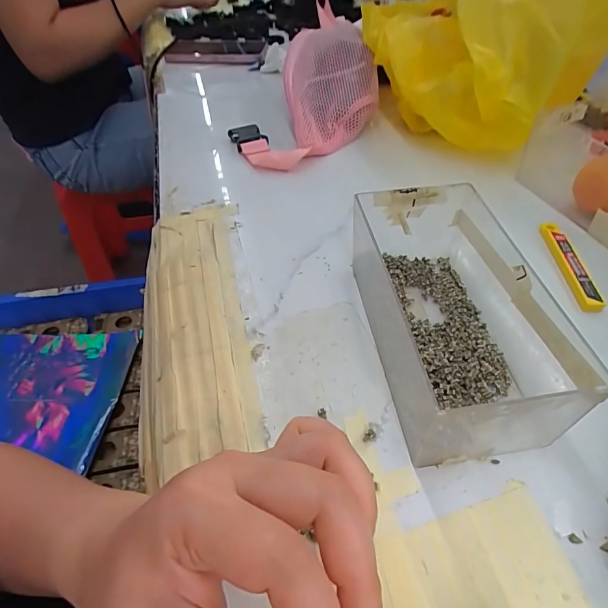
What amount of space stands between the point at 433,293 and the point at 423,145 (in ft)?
0.856

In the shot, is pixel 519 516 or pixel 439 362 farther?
pixel 439 362

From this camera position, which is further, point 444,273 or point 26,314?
point 26,314

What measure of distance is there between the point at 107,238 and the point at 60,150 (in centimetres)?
57.0

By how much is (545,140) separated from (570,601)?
1.297 ft

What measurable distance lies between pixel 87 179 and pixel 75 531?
2.861 ft

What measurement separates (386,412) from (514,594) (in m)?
0.108

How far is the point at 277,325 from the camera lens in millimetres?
310

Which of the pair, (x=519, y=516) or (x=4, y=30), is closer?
(x=519, y=516)

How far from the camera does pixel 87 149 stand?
86.7 centimetres

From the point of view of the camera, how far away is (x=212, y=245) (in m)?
0.371

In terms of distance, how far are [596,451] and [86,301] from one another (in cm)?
68.4

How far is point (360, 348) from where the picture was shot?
292 millimetres

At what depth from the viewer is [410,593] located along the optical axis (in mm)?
193

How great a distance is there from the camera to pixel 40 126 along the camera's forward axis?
86.3 cm

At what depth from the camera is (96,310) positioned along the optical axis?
680mm

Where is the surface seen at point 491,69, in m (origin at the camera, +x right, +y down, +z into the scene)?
(0.177, -0.221, 0.386)

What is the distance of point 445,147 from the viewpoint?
1.586 ft

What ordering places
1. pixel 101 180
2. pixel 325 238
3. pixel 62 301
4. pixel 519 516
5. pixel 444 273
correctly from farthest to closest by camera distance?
1. pixel 101 180
2. pixel 62 301
3. pixel 325 238
4. pixel 444 273
5. pixel 519 516

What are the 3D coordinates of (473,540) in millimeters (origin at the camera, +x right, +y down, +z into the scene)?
(88, 123, 207)

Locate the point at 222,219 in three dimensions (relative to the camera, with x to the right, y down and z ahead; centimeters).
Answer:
(-7.8, -8.0, 39.9)

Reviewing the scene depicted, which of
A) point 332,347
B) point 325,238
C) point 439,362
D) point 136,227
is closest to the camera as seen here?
point 439,362

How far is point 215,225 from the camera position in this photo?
0.395m
